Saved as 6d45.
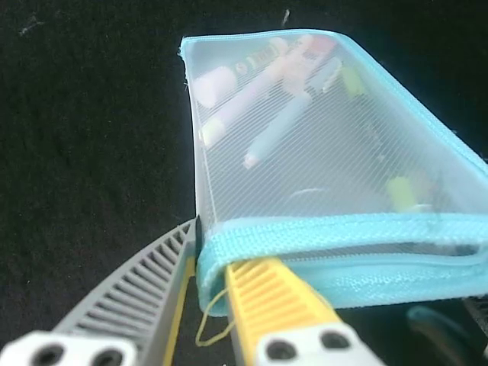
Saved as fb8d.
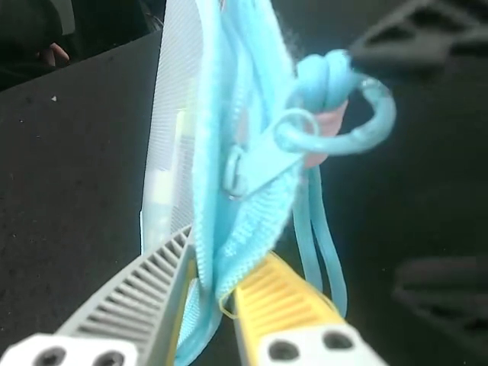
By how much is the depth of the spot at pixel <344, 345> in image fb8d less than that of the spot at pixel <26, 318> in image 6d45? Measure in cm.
26.6
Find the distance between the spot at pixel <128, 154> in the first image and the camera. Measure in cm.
34.0
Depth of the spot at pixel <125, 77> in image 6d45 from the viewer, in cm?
34.6
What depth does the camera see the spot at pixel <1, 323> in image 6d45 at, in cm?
34.2
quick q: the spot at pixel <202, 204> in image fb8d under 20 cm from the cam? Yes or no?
Yes
